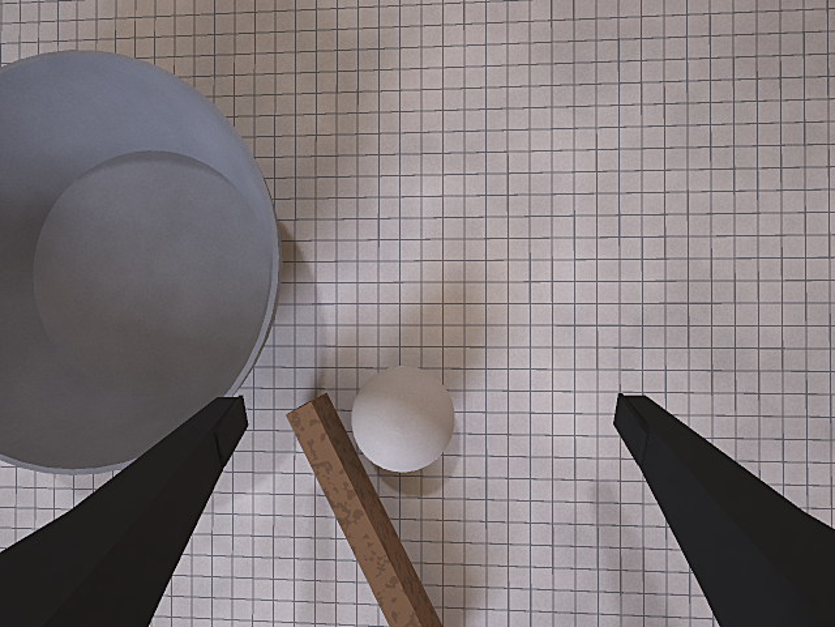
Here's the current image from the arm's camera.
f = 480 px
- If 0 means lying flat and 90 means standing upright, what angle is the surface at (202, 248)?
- 0 deg
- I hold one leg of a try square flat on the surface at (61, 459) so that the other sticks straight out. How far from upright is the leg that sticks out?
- 76 deg
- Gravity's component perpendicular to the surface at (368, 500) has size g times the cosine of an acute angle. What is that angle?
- 90 deg
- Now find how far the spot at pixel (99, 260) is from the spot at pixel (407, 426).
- 6.0 inches
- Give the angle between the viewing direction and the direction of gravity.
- 4 deg
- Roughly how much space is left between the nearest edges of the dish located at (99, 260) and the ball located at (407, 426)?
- 1.5 inches
